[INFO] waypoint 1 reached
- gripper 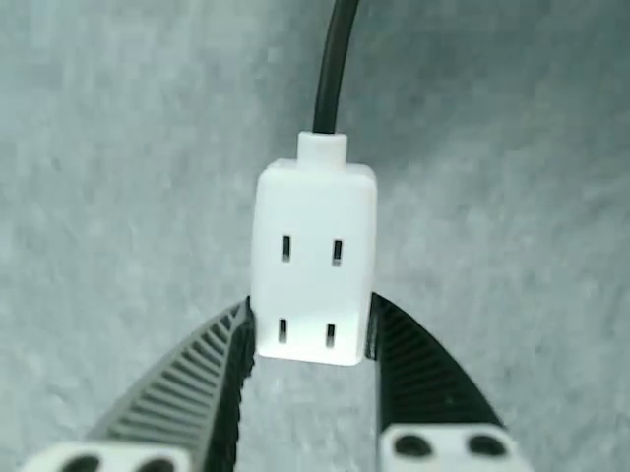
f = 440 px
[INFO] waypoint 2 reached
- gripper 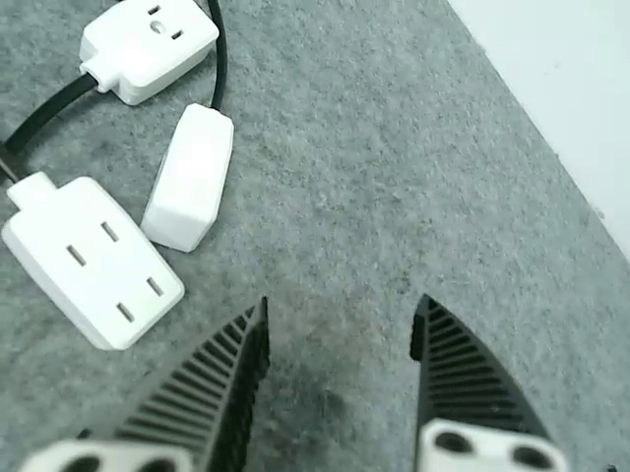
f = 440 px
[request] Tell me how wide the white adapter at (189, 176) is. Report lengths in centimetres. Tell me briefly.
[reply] Approximately 2.2 centimeters.
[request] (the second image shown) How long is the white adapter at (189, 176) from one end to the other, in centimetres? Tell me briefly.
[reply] Somewhere around 5.5 centimeters.
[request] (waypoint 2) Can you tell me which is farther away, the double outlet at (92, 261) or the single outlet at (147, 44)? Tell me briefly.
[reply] the single outlet
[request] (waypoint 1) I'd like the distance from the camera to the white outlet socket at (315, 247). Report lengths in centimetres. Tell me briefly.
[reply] Maybe 10.9 centimeters.
